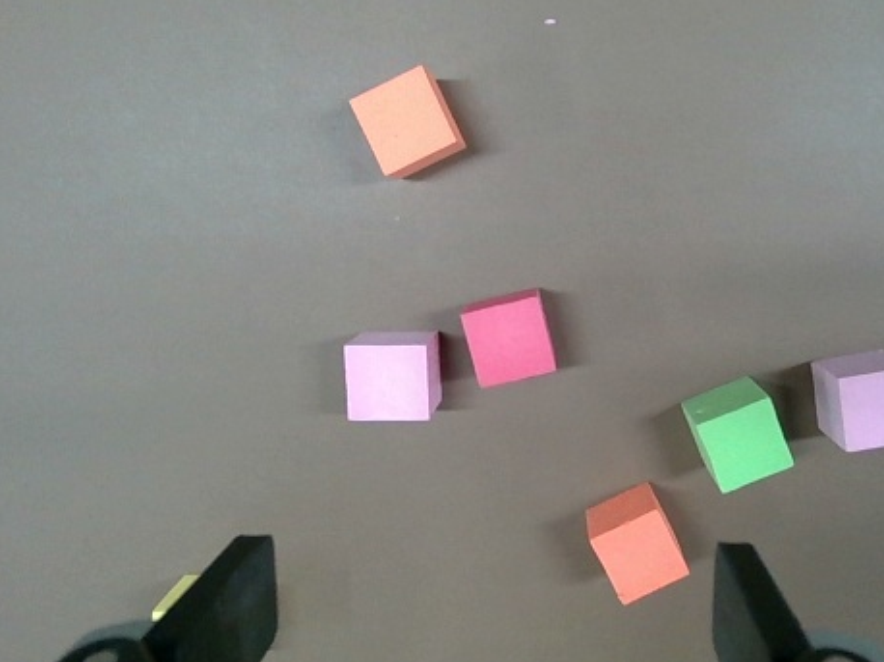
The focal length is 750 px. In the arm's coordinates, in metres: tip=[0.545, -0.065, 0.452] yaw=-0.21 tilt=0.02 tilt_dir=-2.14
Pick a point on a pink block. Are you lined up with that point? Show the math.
Pink block: pixel (508, 332)
Going straight down, the gripper lands at: (532, 325)
Error right in the image ≈ -0.018 m
Error up in the image ≈ -0.005 m
Image right, in the arm's axes = (cos(yaw), sin(yaw)) = (cos(-0.21), sin(-0.21)) = (0.978, -0.208)
Image up, in the arm's axes = (-sin(yaw), cos(yaw)) = (0.208, 0.978)
Move = error right × image right + error up × image up = -0.018 × (0.978, -0.208) + (-0.005) × (0.208, 0.978) = (-0.019, -0.001) m
Goal = tip + move = (0.545, -0.065) + (-0.019, -0.001) = (0.526, -0.066) m
Length of the move = √((-0.019)² + (-0.001)²) = 0.019 m
Lined up (within 0.02 m)? 0.019 < 0.02, so yes
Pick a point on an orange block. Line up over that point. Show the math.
Orange block: pixel (410, 126)
Going straight down, the gripper lands at: (532, 325)
Error right in the image ≈ -0.086 m
Error up in the image ≈ 0.147 m
Image right, in the arm's axes = (cos(yaw), sin(yaw)) = (cos(-0.21), sin(-0.21)) = (0.978, -0.208)
Image up, in the arm's axes = (-sin(yaw), cos(yaw)) = (0.208, 0.978)
Move = error right × image right + error up × image up = -0.086 × (0.978, -0.208) + 0.147 × (0.208, 0.978) = (-0.054, 0.162) m
Goal = tip + move = (0.545, -0.065) + (-0.054, 0.162) = (0.491, 0.097) m
Length of the move = √((-0.054)² + 0.162²) = 0.171 m
Lined up before the move (within 0.02 m)? 0.171 ≥ 0.02, so no
